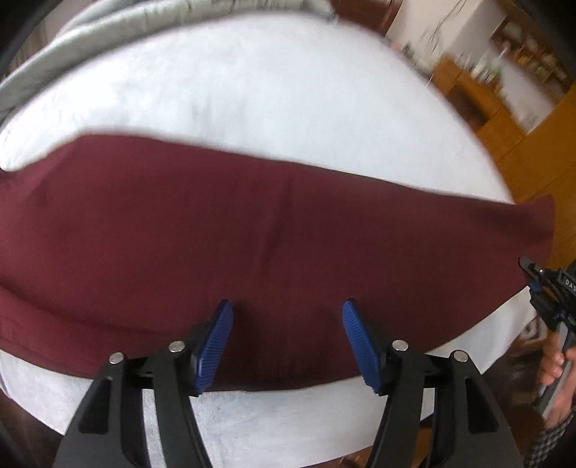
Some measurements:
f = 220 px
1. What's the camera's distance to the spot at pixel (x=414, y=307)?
17.9cm.
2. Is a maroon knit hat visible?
No.
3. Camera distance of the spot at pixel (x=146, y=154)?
17.2cm.
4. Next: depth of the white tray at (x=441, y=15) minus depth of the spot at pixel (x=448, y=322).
Not in this picture.
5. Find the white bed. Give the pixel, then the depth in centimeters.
(x=270, y=90), 27.1cm
